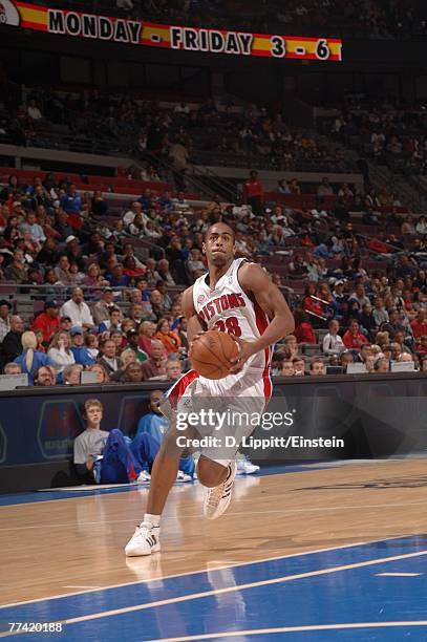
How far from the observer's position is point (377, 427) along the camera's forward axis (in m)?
15.8

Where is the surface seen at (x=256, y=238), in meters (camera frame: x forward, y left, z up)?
(25.25, -0.99, 1.89)

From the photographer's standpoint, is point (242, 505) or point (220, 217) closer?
point (242, 505)

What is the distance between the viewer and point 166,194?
25.6 meters

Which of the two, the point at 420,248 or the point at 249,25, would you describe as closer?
the point at 420,248

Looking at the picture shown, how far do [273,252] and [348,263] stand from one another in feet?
5.67

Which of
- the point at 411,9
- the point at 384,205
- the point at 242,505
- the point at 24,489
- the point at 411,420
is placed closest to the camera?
the point at 242,505

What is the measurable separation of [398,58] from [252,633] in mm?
34963

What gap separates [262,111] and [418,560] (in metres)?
31.0

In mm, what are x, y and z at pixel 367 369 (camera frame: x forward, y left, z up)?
(16578, -2325, -735)

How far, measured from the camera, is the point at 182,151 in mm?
30703

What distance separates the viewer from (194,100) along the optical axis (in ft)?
120

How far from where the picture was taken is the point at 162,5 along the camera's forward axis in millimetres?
33062

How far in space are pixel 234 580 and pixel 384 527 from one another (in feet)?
7.88

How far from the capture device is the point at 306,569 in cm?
666

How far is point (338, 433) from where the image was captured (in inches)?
615

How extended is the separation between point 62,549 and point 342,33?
103 feet

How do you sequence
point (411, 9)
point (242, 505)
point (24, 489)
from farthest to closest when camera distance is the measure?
point (411, 9), point (24, 489), point (242, 505)

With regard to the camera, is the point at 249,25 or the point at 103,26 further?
the point at 249,25

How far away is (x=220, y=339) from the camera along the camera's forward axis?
23.6 feet

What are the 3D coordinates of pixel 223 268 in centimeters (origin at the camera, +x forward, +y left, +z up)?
(773, -7, 37)

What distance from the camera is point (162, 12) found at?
106 ft

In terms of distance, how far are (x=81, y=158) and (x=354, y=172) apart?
9.72 metres
